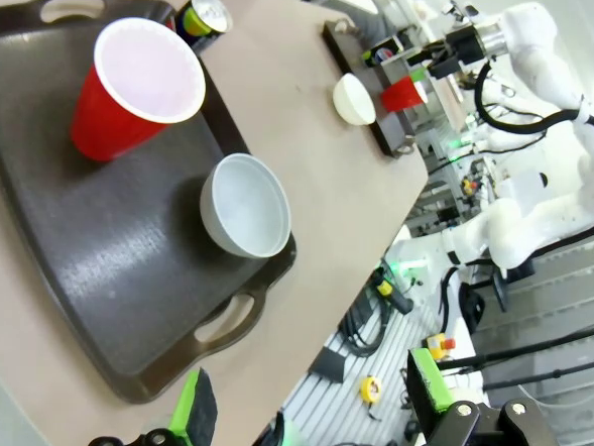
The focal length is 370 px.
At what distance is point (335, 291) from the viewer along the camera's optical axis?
53.3cm

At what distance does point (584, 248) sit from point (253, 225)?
3544 millimetres

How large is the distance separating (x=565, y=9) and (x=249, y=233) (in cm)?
424.5

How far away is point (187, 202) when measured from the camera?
0.368 meters

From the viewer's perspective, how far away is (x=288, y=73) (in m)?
0.614

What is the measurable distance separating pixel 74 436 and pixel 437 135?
2531 mm

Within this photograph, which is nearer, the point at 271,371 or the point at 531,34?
the point at 271,371

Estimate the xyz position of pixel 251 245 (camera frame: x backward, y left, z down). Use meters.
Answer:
(-0.398, 0.050, 0.025)

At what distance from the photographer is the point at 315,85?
68.2 centimetres

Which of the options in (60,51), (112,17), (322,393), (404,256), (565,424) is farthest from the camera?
(565,424)

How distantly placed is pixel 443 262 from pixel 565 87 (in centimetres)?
63.7

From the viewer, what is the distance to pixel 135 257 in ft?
0.997

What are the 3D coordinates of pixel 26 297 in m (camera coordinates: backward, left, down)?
(-0.216, 0.202, 0.055)

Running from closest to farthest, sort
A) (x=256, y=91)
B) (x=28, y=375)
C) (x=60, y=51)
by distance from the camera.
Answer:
(x=28, y=375) < (x=60, y=51) < (x=256, y=91)

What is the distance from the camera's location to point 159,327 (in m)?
0.303

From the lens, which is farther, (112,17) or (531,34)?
(531,34)

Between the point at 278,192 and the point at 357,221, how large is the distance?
27.2 centimetres

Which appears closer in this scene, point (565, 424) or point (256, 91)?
point (256, 91)

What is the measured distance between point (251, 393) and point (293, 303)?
0.432 ft

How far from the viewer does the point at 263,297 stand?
0.378m

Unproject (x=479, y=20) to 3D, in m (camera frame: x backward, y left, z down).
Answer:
(-0.591, -0.367, -0.406)

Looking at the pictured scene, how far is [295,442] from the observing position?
556 millimetres

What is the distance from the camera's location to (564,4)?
101.20 inches
